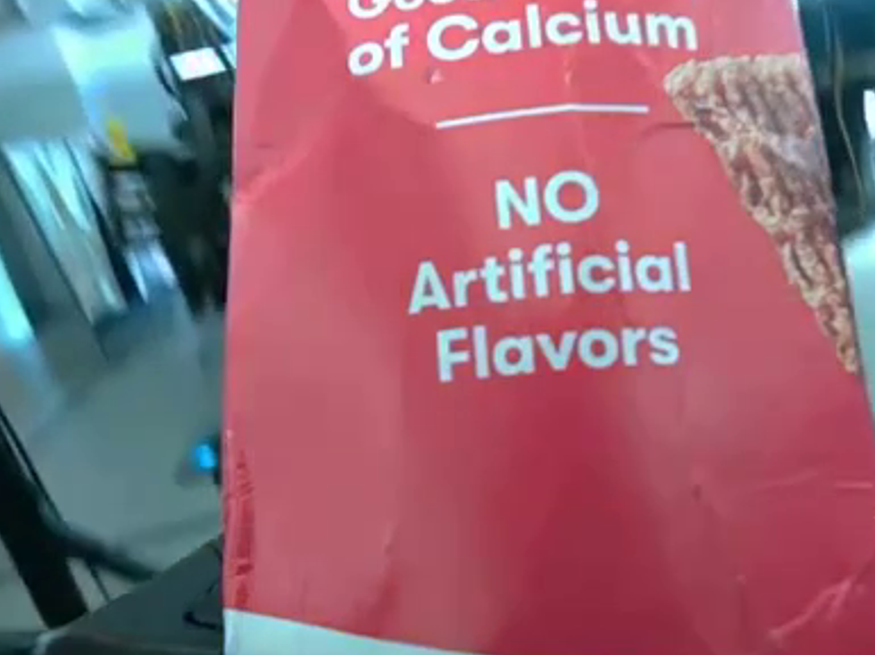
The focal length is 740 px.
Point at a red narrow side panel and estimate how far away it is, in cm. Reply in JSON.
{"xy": [567, 394], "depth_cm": 6.0}
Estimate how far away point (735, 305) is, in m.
0.06
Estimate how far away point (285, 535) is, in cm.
6.3
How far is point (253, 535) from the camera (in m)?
0.06
